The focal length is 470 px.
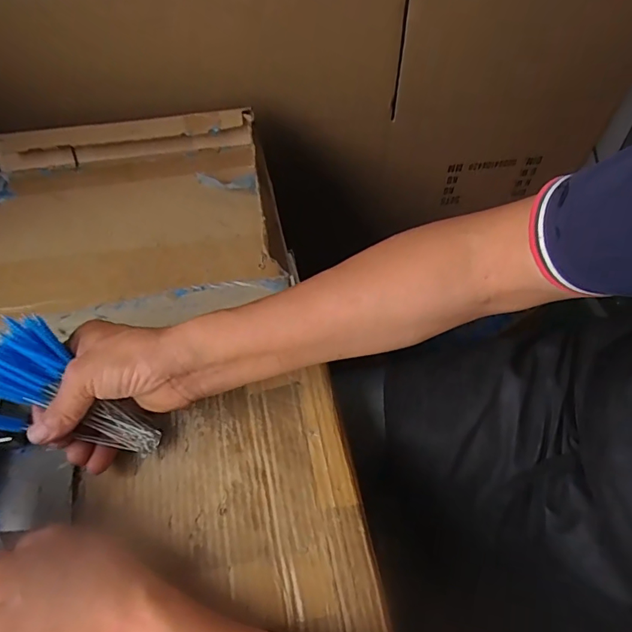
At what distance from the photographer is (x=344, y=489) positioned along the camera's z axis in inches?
14.54

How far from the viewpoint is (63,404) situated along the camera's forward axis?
347mm

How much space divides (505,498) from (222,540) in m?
0.271

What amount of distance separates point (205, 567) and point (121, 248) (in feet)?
1.152

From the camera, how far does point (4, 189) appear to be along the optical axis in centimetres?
61.7

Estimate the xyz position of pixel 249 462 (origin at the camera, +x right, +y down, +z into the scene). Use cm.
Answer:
(-5.4, 12.2, 38.7)

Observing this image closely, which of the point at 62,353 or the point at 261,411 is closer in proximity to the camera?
the point at 62,353

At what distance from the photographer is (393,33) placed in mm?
666

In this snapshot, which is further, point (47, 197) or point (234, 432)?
point (47, 197)

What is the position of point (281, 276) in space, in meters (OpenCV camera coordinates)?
(-0.034, -0.040, 0.502)

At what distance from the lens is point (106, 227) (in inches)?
22.15

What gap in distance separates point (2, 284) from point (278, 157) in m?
0.507

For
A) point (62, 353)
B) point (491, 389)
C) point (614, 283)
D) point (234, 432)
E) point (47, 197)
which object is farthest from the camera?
point (47, 197)

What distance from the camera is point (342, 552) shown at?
34.0 centimetres

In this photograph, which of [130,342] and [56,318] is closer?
[130,342]

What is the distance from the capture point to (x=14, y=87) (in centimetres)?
67.6

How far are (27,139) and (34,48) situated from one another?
4.63 inches

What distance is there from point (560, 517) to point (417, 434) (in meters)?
0.154

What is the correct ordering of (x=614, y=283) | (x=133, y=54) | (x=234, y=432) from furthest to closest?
(x=133, y=54), (x=234, y=432), (x=614, y=283)

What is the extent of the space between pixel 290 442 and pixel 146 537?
127 mm

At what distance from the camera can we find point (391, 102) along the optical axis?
75.9cm

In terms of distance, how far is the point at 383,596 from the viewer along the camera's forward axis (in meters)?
0.320

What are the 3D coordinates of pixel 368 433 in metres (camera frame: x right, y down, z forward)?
(0.056, 0.124, 0.480)
